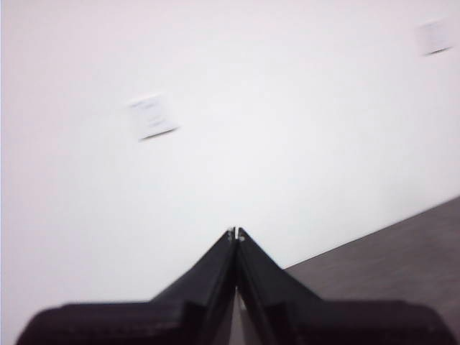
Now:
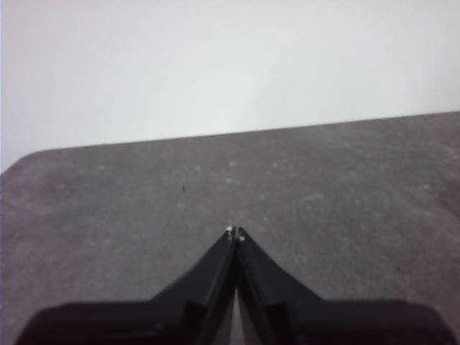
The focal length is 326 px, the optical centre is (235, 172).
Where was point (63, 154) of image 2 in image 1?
out of view
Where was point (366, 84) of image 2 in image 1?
[332, 217]
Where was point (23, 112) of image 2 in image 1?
hidden
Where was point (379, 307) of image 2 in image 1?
on the gripper
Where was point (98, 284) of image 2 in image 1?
out of view
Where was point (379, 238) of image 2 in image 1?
out of view
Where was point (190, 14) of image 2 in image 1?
[176, 209]
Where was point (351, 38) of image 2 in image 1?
[309, 188]
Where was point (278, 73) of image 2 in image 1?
[258, 230]
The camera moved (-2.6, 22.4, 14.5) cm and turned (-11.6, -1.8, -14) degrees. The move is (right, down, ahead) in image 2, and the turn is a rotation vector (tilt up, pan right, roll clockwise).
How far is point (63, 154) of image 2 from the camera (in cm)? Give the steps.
In image 1: out of view, so can't triangulate
Estimated depth: about 71.9 cm
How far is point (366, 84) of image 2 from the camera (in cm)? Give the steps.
In image 1: (332, 217)
Lens distortion: small
Corrected for the turn = (332, 217) rotated by (11.6, 1.8, 14) degrees = (336, 175)
Shift in y = 175 - 84 = 91 px
Pixels from centre = 175 - 172 = 3 px
Depth = (focal length * move down - pixels from centre * move ahead) / shift = (326 * 22.4 - 3 * 14.5) / 91 = (7302.4 - 43.5) / 91 = 7258.9 / 91 = 79.8 cm
